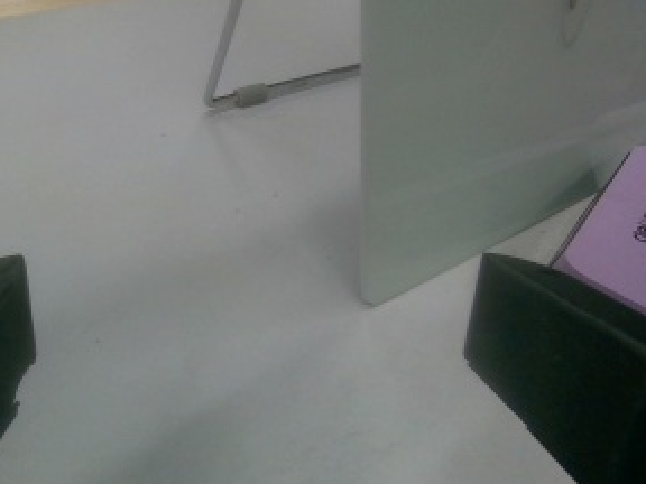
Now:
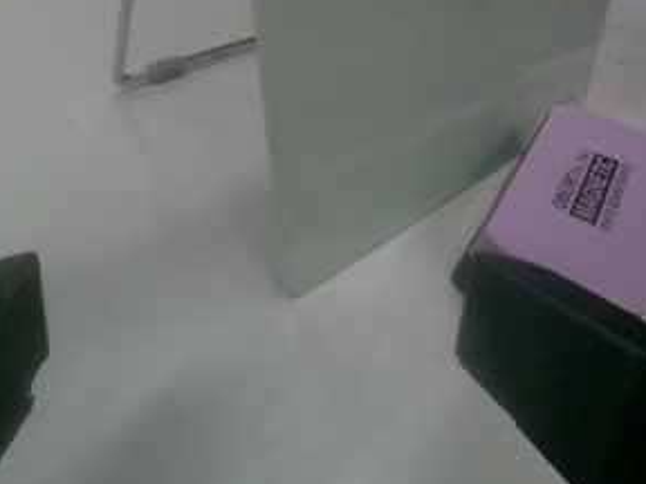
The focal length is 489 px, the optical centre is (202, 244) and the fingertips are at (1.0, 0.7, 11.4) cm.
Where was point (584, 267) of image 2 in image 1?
out of view
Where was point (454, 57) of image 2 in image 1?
[537, 93]
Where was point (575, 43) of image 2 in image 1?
out of view
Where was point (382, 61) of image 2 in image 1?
[472, 91]
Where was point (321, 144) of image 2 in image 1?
[411, 163]
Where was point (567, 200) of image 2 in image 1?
out of view
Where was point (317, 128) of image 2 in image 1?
[408, 148]
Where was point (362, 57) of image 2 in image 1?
[454, 85]
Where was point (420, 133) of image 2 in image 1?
[501, 161]
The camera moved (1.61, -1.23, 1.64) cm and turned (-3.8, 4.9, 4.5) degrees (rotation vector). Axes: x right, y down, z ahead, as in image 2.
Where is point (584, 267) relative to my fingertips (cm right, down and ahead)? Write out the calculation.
In image 1: out of view, so can't triangulate
Depth ≈ 15.3 cm
Right of the camera = (x − centre x) × depth / focal length = (584 − 202) × 15.3 / 489 = 12.0 cm
Down from the camera = (y − centre y) × depth / focal length = (267 − 244) × 15.3 / 489 = 0.7 cm
From the fingertips = (right, down, depth) − fingertips = (12.0, 0.7, 15.3) − (1.0, 0.7, 11.4) = (11.0, 0.0, 3.9) cm
Would closing now pinch that exact spot? no
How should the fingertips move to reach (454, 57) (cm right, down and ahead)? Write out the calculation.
In image 1: (537, 93)
Lens distortion: small, but there's too little parallax to triangulate reliably
Depth ≈ 17.3 cm
Right of the camera = (x − centre x) × depth / focal length = (454 − 202) × 17.3 / 489 = 8.9 cm
Down from the camera = (y − centre y) × depth / focal length = (57 − 244) × 17.3 / 489 = -6.6 cm
From the fingertips = (right, down, depth) − fingertips = (8.9, -6.6, 17.3) − (1.0, 0.7, 11.4) = (7.9, -7.3, 5.9) cm
Would closing now pinch that exact spot? no
